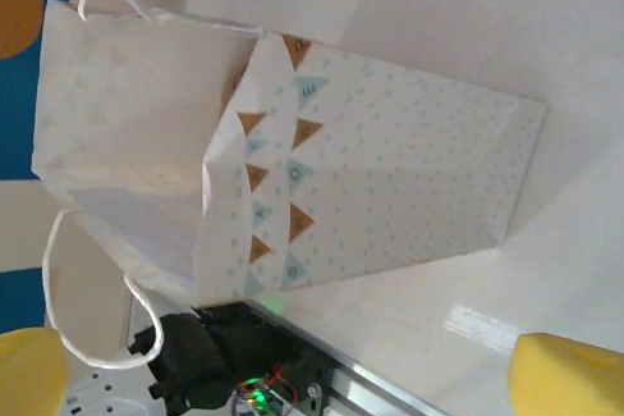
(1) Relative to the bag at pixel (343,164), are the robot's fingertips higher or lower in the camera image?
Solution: Lower.
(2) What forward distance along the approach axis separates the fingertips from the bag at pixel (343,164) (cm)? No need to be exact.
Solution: 14 centimeters.
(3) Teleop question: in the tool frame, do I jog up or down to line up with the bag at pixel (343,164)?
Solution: Down.
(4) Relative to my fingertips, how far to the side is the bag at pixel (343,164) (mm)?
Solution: Right 27 millimeters.
